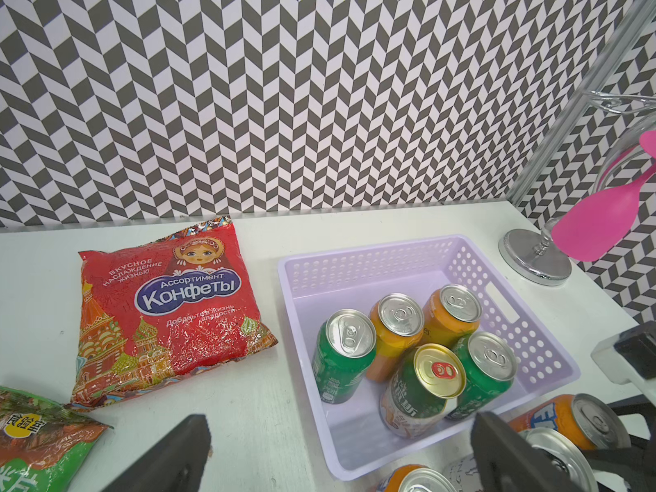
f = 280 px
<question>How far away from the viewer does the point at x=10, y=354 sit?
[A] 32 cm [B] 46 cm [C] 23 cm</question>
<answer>[A]</answer>
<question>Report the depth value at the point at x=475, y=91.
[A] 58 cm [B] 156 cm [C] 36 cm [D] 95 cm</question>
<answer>[A]</answer>
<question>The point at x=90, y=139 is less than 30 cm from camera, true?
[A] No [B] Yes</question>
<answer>[A]</answer>
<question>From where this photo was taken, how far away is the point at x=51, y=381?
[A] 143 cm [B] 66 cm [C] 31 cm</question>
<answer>[C]</answer>
